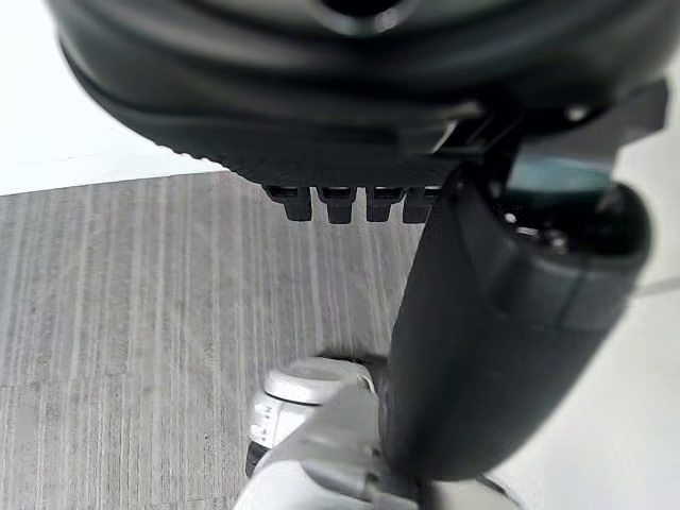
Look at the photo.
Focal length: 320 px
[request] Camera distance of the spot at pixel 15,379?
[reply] Approximately 60.2 centimeters.
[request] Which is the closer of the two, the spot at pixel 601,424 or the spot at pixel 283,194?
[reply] Should be the spot at pixel 283,194.
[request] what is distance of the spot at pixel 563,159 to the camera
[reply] Looks like 4.5 centimeters.
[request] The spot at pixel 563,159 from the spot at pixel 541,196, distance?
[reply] Looks like 0.5 centimeters.
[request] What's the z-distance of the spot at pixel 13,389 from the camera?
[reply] The camera is 59.8 centimeters from the spot at pixel 13,389.
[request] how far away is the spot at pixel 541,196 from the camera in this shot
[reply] Somewhere near 4.7 centimeters.
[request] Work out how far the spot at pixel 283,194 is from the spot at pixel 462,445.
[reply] I'd say 8.2 centimeters.
